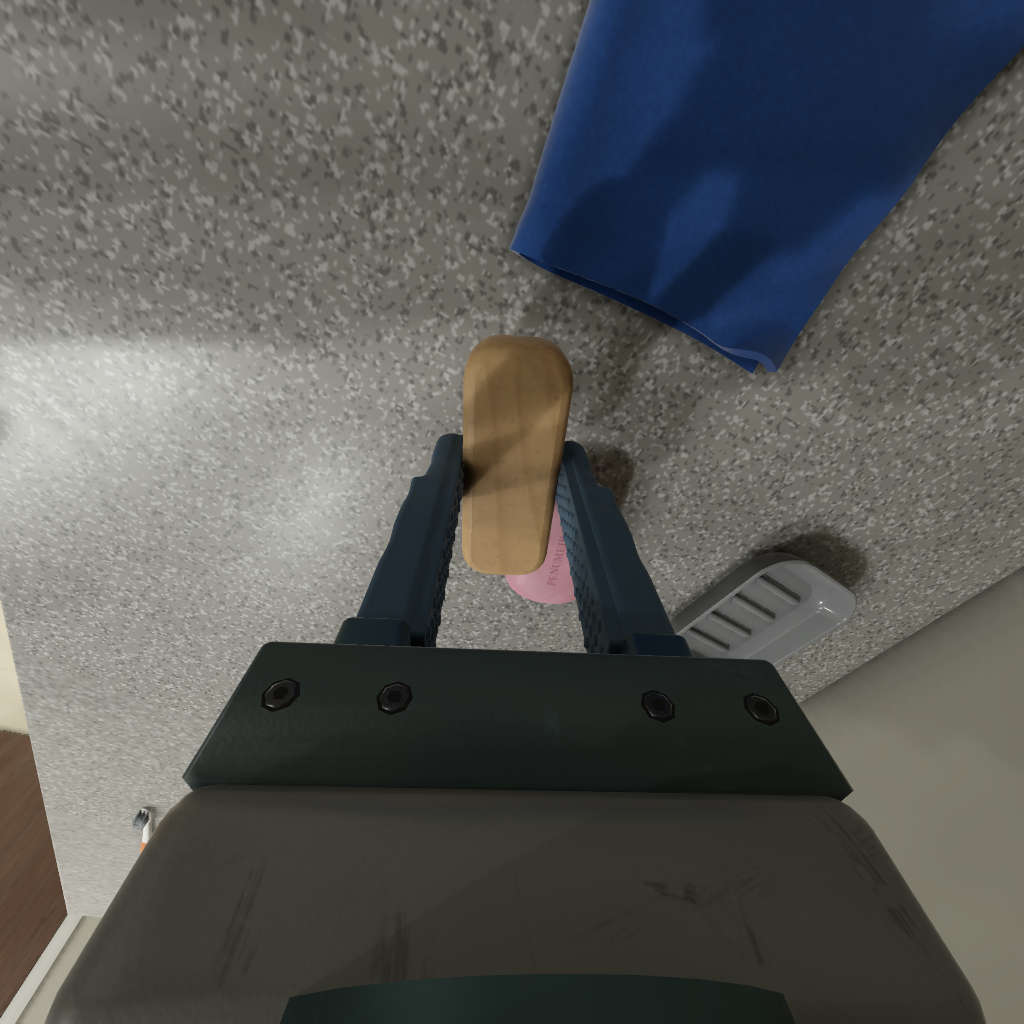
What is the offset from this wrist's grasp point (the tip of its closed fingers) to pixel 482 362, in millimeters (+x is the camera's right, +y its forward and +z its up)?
(-8, -42, 23)

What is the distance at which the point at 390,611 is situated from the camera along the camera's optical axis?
0.081m

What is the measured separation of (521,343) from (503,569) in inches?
3.53

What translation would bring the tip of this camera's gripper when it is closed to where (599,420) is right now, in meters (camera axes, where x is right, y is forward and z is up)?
(0.048, 0.049, 0.026)

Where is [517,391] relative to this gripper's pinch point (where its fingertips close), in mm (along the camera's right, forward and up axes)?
(2, -38, 16)

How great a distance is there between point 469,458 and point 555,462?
0.031 meters

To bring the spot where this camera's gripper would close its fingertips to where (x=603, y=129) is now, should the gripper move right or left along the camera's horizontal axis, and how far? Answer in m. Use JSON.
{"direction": "right", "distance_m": 0.033}

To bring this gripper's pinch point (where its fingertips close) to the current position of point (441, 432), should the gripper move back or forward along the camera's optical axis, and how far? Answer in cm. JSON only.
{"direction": "forward", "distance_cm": 5.2}

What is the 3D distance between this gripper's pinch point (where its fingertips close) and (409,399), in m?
0.075

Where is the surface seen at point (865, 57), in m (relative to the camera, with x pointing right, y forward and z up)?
(0.119, 0.136, 0.154)

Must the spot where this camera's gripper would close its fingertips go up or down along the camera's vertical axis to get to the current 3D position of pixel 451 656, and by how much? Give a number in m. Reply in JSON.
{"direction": "down", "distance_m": 0.045}

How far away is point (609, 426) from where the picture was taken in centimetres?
21.8

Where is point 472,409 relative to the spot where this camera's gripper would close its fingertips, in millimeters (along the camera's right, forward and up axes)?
(-12, -34, 11)

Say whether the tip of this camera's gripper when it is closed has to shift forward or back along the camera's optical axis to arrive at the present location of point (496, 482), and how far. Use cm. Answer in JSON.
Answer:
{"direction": "back", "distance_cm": 1.9}

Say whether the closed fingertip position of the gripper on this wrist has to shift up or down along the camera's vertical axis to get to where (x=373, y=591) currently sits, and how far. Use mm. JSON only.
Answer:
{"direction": "down", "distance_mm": 40}

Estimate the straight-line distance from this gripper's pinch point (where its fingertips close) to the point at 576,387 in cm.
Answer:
6.6

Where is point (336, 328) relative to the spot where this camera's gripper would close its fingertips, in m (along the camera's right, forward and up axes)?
(-0.082, 0.022, 0.063)

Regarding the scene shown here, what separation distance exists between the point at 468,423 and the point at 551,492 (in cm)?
4.0

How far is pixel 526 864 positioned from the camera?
41 mm

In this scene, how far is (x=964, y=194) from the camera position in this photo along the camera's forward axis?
16.4 centimetres
